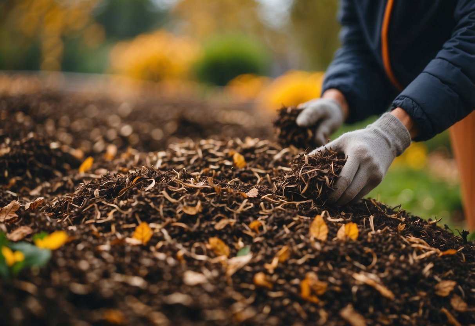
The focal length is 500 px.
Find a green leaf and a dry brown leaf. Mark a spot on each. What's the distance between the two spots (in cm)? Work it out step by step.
Green leaf: pixel (32, 254), depth: about 69.4 cm
Dry brown leaf: pixel (374, 285), depth: about 74.6 cm
Offset across the image: about 49.2 cm
Depth offset = 74.6 - 69.4 = 5.2 cm
Total distance = sqrt(offset across the image^2 + depth offset^2) = sqrt(49.2^2 + 5.2^2) = 49.5 cm
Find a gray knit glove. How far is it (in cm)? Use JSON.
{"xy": [367, 156], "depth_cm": 89.2}
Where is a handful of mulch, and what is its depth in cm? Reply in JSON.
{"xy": [312, 176], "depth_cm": 89.1}
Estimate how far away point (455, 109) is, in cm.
92.8
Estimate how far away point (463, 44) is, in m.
0.932
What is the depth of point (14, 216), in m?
0.864
